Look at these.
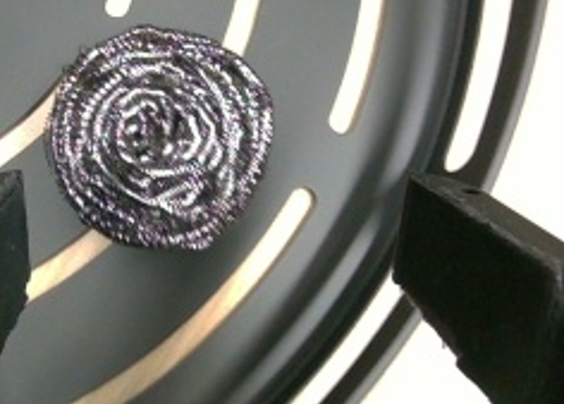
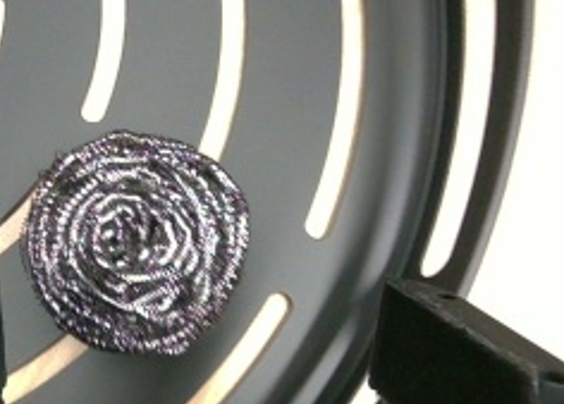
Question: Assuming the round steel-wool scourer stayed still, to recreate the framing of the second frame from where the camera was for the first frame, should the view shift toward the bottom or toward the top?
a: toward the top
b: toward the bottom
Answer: a

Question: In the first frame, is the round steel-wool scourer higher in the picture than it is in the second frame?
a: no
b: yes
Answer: b

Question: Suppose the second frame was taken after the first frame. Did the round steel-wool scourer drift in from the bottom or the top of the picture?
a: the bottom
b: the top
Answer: b

